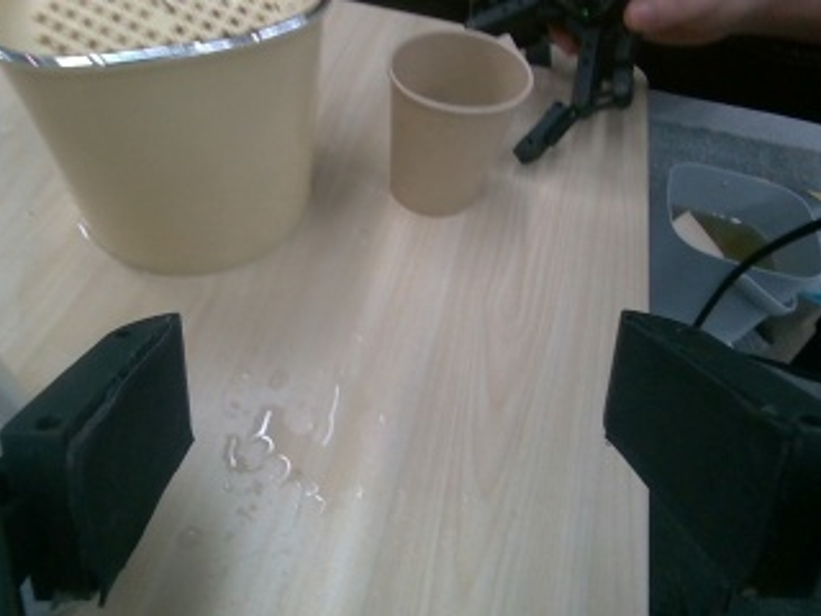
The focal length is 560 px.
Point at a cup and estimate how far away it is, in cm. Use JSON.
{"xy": [457, 75], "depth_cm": 31.9}
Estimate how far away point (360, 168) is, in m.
0.354
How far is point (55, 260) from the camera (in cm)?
30.1
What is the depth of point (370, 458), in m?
0.249
